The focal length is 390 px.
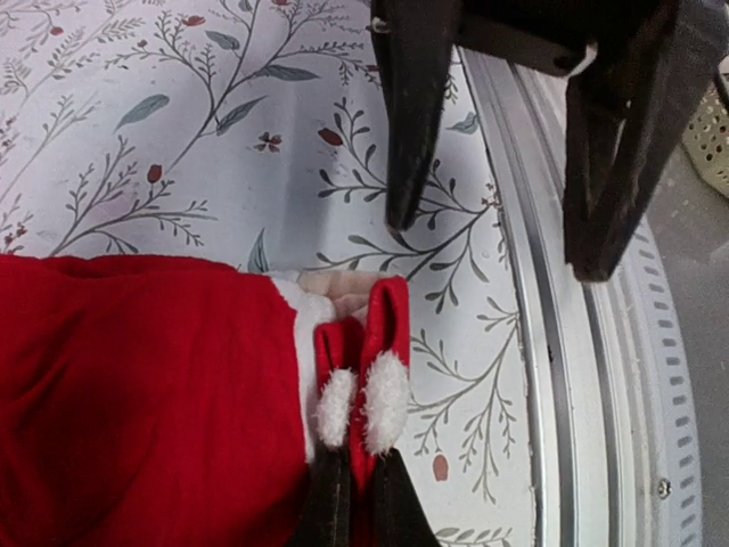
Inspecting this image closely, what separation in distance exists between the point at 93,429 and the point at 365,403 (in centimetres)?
6.4

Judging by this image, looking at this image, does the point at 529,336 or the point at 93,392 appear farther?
the point at 529,336

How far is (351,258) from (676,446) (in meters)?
0.187

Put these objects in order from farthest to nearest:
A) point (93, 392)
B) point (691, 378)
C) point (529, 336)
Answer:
point (691, 378)
point (529, 336)
point (93, 392)

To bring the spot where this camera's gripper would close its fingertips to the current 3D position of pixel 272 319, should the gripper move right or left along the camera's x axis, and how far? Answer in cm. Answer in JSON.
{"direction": "left", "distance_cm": 2.3}

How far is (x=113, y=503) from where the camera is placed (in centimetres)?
6.5

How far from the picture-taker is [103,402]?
72 mm

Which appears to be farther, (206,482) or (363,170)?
(363,170)

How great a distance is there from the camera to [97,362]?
0.075 meters

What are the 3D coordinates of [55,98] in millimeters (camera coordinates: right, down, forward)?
(-132, -73, 120)

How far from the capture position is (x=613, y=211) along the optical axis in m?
0.076

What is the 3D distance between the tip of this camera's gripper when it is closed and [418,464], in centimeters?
2.3

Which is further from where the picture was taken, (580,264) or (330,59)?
(330,59)

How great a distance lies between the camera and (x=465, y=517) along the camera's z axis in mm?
102

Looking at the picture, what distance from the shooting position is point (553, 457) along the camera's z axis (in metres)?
0.119

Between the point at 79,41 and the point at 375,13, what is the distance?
156 mm

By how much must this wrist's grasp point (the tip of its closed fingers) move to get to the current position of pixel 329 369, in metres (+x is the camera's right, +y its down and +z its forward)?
(-0.008, -0.026, 0.002)

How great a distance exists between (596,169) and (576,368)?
0.277 feet

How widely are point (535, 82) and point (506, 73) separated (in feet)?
0.085

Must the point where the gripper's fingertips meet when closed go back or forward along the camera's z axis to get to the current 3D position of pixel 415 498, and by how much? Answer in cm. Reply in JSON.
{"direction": "back", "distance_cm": 2.6}

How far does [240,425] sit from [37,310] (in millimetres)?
61

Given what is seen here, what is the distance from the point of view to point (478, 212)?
15.7 cm

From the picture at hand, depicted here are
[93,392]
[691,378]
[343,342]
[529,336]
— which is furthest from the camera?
[691,378]

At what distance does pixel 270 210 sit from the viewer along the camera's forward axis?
0.421 ft

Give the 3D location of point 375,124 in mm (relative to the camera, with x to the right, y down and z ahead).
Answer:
(6, -62, 161)

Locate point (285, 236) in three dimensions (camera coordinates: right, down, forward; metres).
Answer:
(-0.025, -0.010, 0.126)

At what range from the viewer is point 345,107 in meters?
0.161
